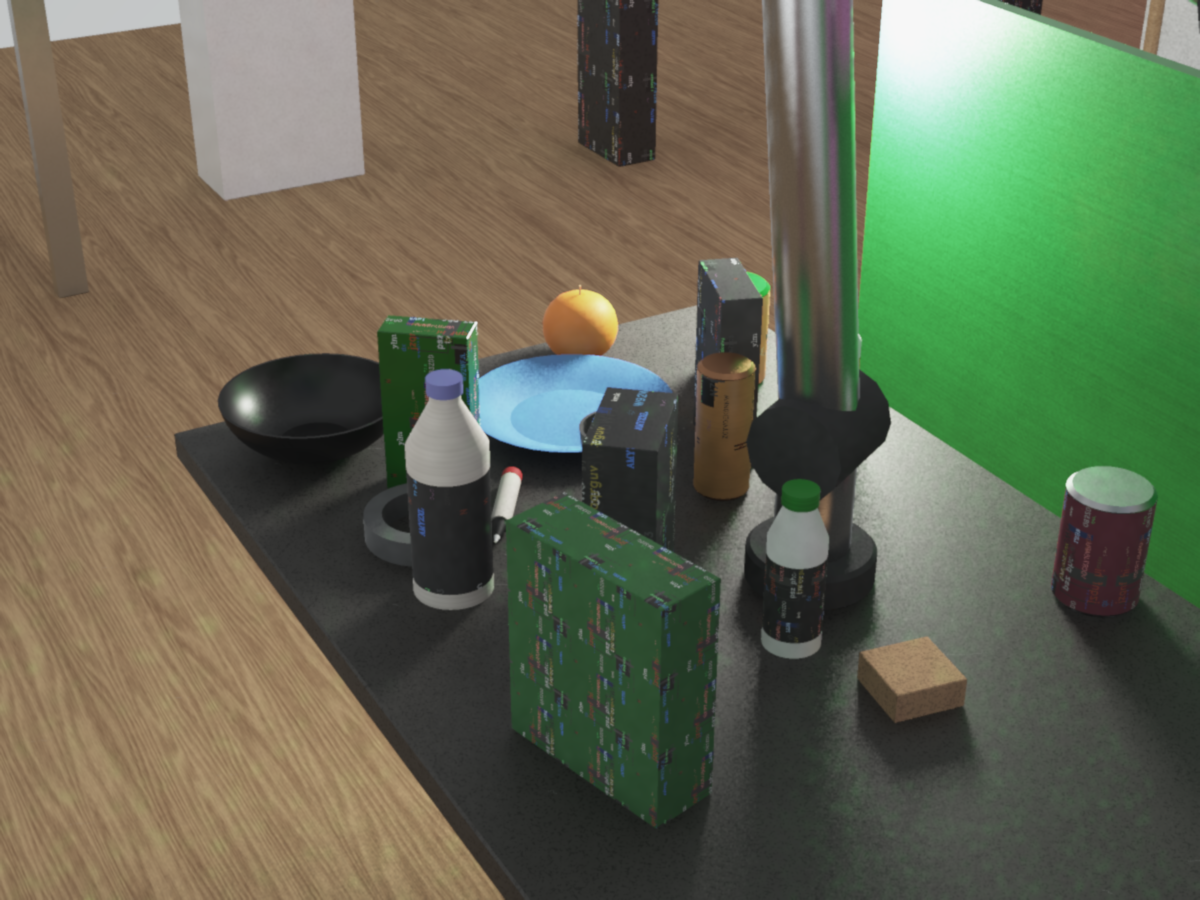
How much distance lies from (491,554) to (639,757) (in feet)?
1.03

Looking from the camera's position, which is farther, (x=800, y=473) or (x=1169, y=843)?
(x=800, y=473)

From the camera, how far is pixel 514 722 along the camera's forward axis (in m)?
1.34

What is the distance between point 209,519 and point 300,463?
1.49 meters

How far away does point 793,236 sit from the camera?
1.36 meters

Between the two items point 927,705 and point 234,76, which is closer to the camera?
point 927,705

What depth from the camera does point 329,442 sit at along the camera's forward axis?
1649 mm

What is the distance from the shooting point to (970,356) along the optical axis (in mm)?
2017

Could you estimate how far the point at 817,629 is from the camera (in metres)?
1.43

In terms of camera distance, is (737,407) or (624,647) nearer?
(624,647)

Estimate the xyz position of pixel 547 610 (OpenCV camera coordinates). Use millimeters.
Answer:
(-38, 115, 1258)

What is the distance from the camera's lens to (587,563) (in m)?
1.21

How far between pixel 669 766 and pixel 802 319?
37.9 centimetres

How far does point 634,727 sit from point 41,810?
1482 millimetres

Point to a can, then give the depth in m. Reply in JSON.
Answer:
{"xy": [1103, 541], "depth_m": 1.443}

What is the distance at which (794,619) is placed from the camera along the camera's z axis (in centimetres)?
141.2

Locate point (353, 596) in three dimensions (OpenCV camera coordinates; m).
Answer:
(-0.213, 0.126, 1.509)

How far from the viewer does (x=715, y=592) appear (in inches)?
47.00
